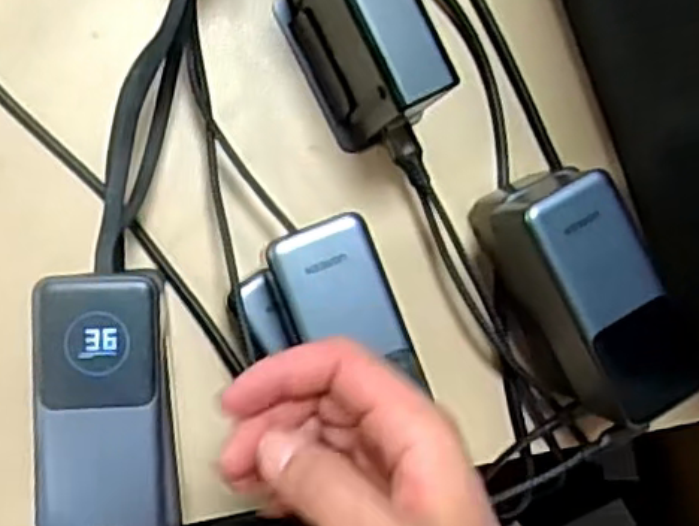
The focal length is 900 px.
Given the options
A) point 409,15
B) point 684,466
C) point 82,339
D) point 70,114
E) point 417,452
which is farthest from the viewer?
point 684,466

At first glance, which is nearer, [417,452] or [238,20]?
[417,452]

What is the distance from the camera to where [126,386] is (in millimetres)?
384

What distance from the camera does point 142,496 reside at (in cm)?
38.5

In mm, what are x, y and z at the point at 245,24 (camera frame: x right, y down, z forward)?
(-64, -147, 551)

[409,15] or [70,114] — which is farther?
[70,114]

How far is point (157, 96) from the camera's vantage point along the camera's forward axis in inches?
19.91

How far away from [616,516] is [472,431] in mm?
800

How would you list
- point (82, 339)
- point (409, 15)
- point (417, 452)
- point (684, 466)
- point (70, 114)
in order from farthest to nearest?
point (684, 466), point (70, 114), point (409, 15), point (82, 339), point (417, 452)

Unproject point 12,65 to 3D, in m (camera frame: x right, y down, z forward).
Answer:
(-0.200, -0.118, 0.525)

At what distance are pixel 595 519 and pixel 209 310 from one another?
2.959ft

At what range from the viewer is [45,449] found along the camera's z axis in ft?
1.254

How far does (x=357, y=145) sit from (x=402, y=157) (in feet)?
0.122

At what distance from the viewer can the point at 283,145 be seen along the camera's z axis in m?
0.551

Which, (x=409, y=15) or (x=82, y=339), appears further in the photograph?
(x=409, y=15)

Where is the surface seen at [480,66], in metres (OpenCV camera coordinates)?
(0.080, -0.121, 0.560)

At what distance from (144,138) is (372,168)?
0.144 meters

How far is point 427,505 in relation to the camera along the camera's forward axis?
291mm

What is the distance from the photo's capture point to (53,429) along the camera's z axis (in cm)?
38.3

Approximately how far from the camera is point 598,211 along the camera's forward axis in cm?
46.5

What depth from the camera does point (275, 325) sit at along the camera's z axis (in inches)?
19.32

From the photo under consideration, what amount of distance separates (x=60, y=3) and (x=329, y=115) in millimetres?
175

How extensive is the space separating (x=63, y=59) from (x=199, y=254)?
14.2 cm
